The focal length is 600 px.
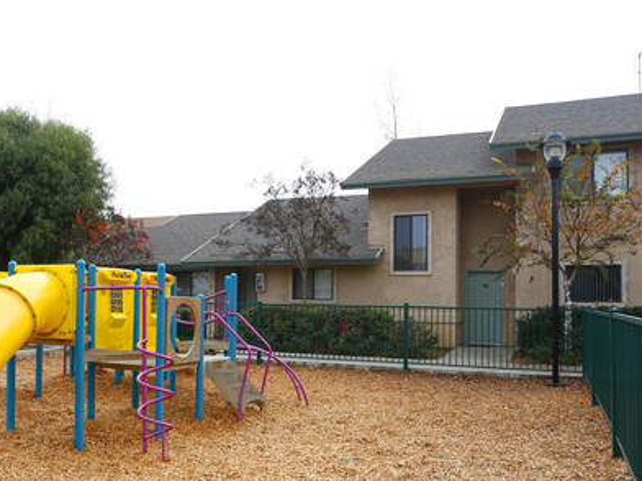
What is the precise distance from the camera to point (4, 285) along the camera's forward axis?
5.71 metres

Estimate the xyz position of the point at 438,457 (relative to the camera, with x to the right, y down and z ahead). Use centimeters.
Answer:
(121, 229, 640)

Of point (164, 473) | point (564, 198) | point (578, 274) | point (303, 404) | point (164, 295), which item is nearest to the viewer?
point (164, 473)

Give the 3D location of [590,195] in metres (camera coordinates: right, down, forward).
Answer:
(6.06, -0.98, 14.85)

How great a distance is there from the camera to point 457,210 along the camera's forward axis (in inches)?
761

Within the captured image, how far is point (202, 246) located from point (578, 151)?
44.3 feet

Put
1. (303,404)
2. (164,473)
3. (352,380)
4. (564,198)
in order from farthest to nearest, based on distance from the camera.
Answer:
(564,198), (352,380), (303,404), (164,473)

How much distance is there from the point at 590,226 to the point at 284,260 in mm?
8743

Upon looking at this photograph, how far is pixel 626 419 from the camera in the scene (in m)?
5.59

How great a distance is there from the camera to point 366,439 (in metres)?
7.12

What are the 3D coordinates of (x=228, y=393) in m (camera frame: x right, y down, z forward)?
(-1.23, 2.03, 7.77)

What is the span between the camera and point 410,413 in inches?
347

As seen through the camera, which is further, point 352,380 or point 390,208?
point 390,208

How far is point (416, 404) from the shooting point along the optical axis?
951 cm

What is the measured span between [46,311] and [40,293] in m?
0.21

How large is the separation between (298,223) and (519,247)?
6.43 metres

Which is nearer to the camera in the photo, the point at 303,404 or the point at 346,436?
the point at 346,436

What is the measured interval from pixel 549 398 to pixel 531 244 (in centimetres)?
669

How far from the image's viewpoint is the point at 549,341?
1449cm

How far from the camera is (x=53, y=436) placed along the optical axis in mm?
6533

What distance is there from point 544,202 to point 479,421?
832 centimetres

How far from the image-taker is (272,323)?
15.3m

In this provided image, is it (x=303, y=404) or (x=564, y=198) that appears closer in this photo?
(x=303, y=404)
